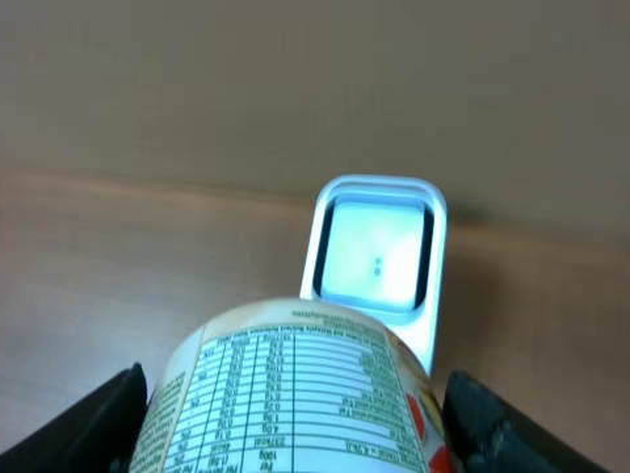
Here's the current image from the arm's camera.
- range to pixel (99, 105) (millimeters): 382
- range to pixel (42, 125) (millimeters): 433
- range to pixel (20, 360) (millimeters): 358
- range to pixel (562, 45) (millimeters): 237
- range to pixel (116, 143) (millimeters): 425
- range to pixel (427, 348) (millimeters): 259
